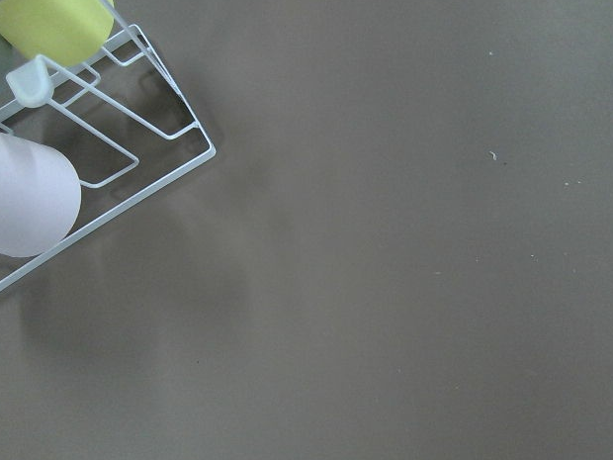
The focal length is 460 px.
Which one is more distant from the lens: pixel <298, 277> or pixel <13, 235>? It's pixel <298, 277>.
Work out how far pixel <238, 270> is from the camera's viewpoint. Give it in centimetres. Maybe 37.5 cm.
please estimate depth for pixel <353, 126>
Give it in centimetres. It's roughly 38.4 cm from the lens.
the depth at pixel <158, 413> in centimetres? Close to 36.4 cm.
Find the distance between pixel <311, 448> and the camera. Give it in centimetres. It's about 35.3 cm away.
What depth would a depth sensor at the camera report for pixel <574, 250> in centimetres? It's roughly 36.0 cm from the lens.
